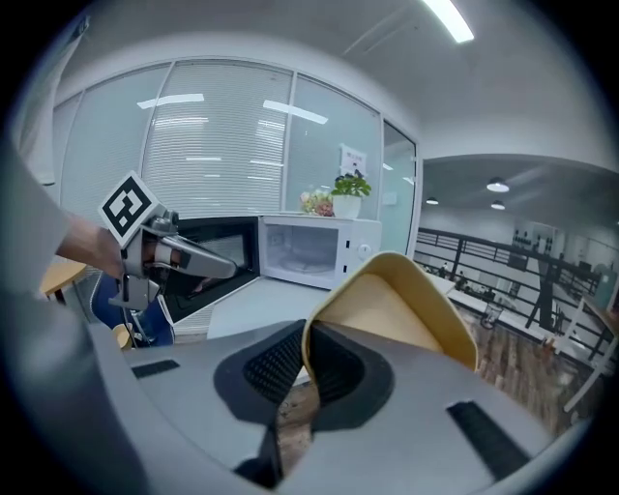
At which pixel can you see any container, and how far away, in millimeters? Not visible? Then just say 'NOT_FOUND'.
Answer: (x=397, y=310), 138 millimeters
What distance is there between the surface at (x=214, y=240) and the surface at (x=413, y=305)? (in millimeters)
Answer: 475 millimeters
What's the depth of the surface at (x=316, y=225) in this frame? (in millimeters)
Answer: 452 millimeters
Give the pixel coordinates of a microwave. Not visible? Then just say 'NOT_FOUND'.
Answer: (x=310, y=251)
